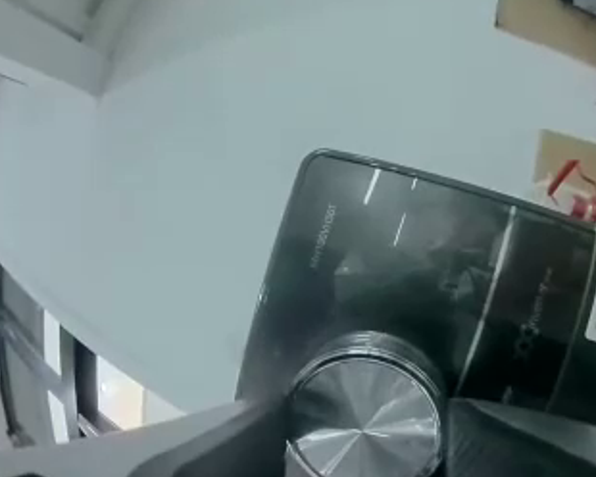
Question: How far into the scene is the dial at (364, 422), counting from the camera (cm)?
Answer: 9.0 centimetres.

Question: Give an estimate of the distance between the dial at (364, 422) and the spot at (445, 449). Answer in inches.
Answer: The distance is about 1.2 inches.

